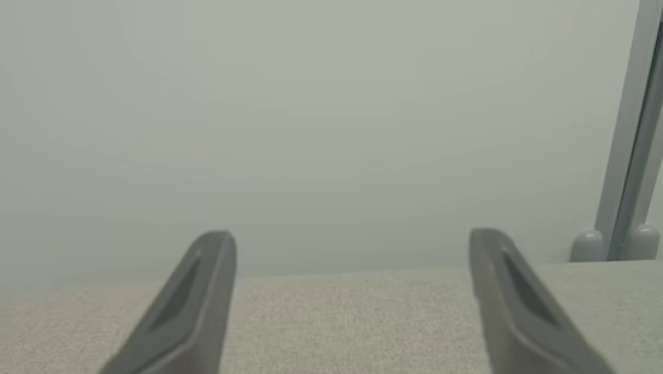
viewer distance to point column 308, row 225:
68.6 cm
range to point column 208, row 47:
60.1 cm
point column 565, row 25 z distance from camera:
61.6 cm
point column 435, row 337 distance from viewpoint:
33.4 cm
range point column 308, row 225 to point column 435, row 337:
36.5 cm
